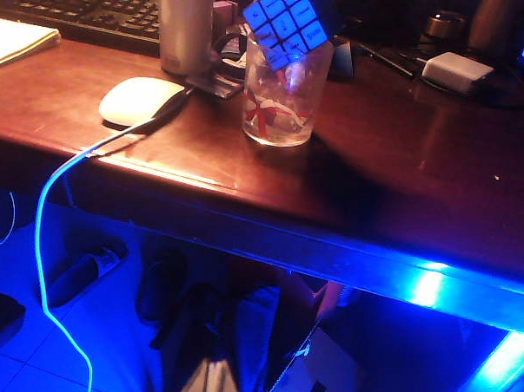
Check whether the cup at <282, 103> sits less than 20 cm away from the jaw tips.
no
